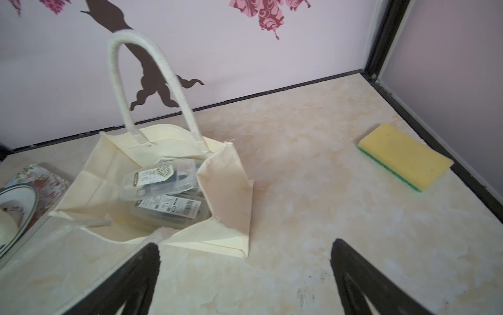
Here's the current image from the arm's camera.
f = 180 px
Q: Quick check: width of the yellow sponge in cm? Leave out the unit.
A: 7.5
Q: Work out how far the cases is from the camera's viewpoint. [cm] Leave out the unit.
A: 27.1
